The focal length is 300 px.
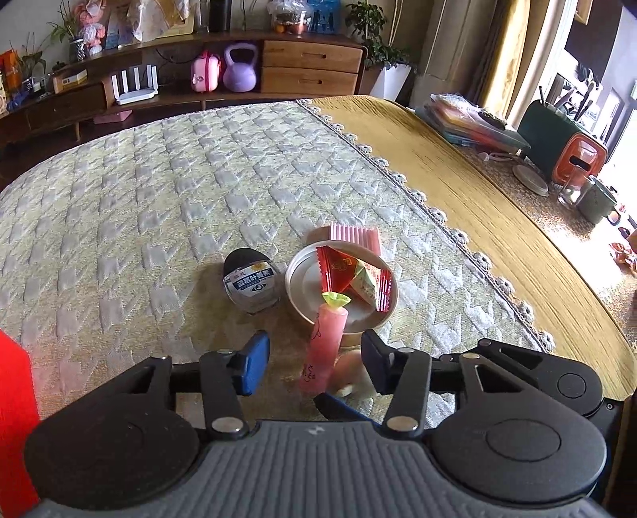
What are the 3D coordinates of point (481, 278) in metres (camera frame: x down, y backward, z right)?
(0.012, -0.244, 0.153)

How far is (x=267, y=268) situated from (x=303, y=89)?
1423 mm

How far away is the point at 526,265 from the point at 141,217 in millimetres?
394

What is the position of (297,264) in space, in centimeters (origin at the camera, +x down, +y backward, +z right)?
(-0.1, -19.5, -1.2)

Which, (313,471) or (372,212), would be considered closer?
(313,471)

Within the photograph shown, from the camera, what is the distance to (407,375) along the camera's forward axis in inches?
3.31

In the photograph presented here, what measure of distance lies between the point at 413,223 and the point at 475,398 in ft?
0.77

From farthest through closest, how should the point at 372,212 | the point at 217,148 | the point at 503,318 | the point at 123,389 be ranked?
the point at 217,148
the point at 372,212
the point at 503,318
the point at 123,389

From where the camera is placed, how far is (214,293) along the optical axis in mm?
200

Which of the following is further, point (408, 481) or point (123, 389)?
point (123, 389)

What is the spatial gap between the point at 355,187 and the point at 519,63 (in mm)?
1542

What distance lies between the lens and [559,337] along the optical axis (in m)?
0.21

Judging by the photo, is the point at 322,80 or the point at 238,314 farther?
the point at 322,80

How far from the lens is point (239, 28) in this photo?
48.05 inches

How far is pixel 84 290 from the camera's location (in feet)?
0.59

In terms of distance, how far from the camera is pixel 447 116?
0.44m

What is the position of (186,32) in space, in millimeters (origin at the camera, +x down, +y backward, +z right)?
(-1224, -1101, -674)

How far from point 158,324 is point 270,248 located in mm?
104

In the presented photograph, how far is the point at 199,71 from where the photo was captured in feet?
3.73

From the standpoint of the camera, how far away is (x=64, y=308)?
16.8 centimetres

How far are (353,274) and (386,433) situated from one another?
0.388 ft

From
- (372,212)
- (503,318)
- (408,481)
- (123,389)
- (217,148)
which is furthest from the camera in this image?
(217,148)

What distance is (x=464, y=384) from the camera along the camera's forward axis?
73 mm
